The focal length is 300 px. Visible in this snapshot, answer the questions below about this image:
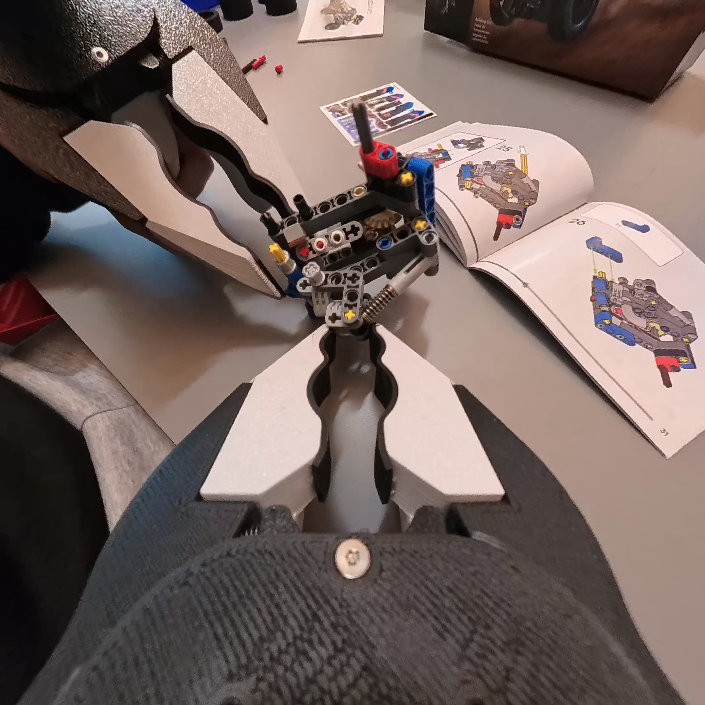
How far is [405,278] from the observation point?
0.13 meters

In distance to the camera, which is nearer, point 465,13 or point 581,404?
point 581,404

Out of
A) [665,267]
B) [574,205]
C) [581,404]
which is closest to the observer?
[581,404]

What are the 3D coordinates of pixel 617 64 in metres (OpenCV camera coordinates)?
(0.222, -0.242, 0.249)

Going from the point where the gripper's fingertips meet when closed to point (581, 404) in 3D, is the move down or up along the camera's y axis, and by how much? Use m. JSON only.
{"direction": "down", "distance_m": 0.040}

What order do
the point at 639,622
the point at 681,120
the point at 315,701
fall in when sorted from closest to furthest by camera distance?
the point at 315,701
the point at 639,622
the point at 681,120

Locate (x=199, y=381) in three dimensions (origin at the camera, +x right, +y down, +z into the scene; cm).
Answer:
(-8.6, 1.6, 16.7)

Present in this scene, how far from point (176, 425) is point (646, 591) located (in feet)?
0.70

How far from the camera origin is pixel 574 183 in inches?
7.55

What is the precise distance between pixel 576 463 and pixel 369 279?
0.12 metres

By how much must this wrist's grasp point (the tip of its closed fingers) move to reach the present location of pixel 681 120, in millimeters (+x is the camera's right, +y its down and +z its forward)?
(263, -171, 84)

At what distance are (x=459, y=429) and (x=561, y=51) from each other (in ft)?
1.26

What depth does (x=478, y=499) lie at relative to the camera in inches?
2.48

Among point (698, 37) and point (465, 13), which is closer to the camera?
point (698, 37)

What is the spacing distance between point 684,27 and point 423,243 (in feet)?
0.99

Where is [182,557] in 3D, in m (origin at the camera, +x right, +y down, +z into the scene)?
(-0.030, 0.037, 0.053)

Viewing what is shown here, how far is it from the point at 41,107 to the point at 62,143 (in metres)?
0.01

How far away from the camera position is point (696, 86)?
25.6 centimetres

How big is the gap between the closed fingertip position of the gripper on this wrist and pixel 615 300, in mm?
142

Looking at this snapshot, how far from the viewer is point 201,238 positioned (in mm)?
134

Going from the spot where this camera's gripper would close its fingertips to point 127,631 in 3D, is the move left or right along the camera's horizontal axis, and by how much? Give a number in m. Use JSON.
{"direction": "left", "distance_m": 0.032}

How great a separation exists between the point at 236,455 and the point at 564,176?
9.69 inches

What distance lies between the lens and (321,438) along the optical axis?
76 mm

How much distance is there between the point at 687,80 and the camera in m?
0.26

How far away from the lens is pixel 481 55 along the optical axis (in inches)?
12.35

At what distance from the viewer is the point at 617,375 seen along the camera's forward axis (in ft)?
0.47
